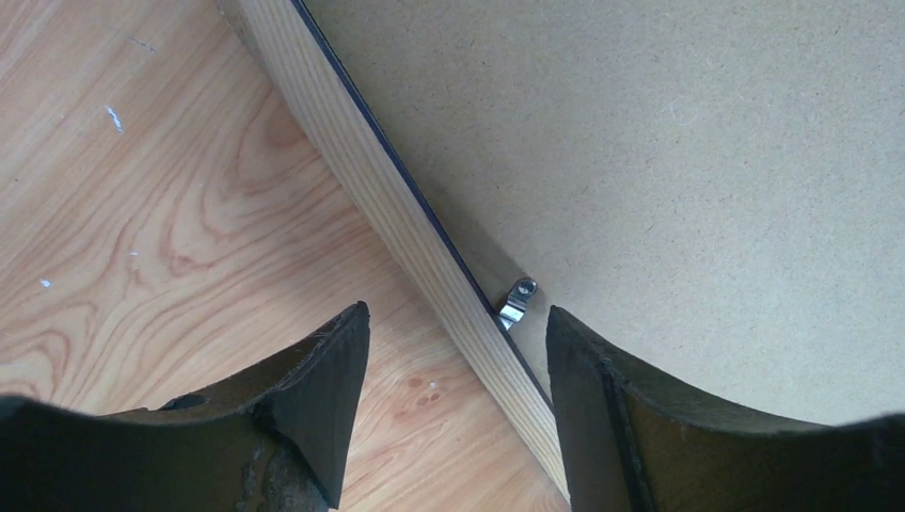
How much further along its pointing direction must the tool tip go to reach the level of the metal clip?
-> 1.0 cm
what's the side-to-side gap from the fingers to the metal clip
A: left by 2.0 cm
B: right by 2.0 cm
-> B
